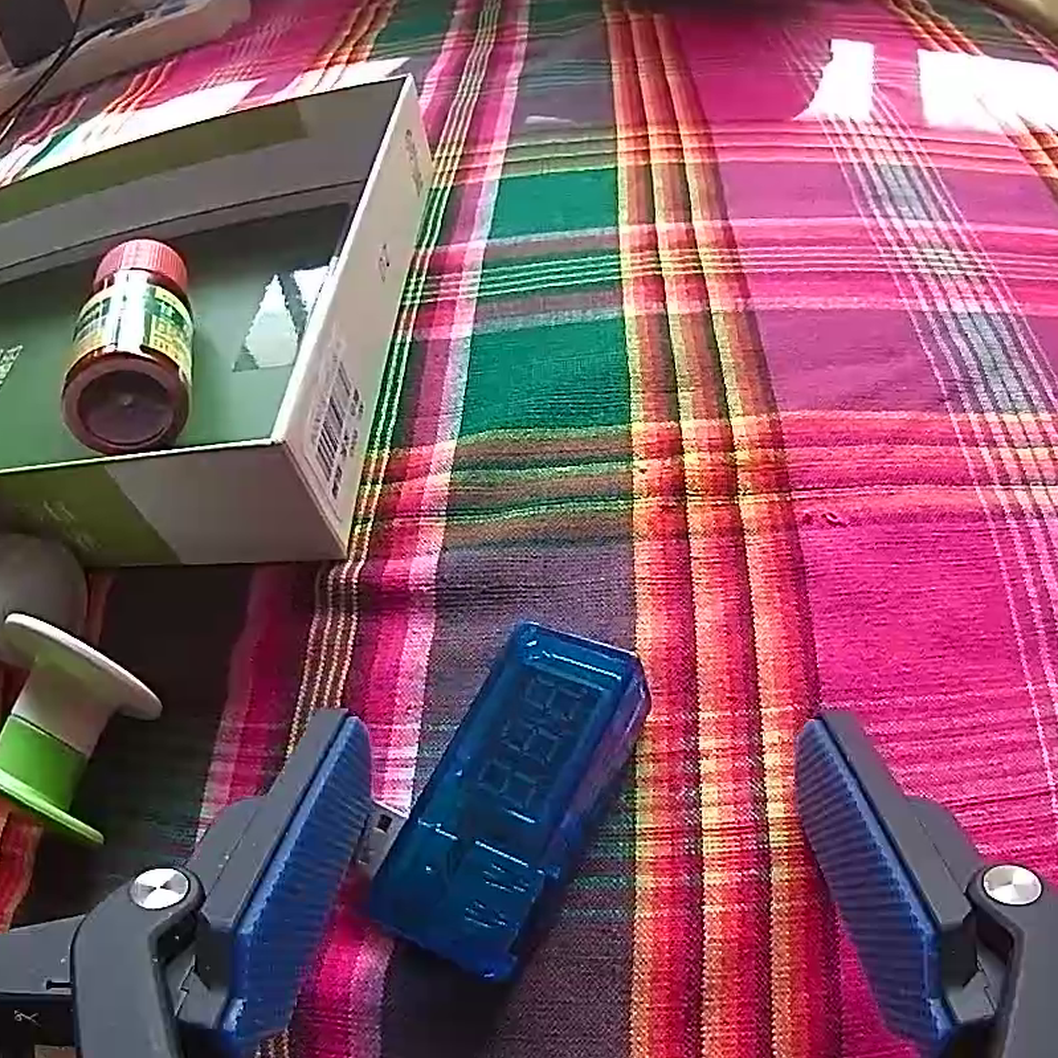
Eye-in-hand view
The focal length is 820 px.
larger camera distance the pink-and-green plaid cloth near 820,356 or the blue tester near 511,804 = pink-and-green plaid cloth
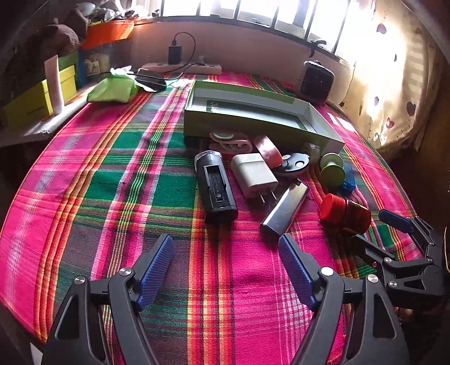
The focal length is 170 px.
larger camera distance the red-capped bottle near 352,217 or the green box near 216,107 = green box
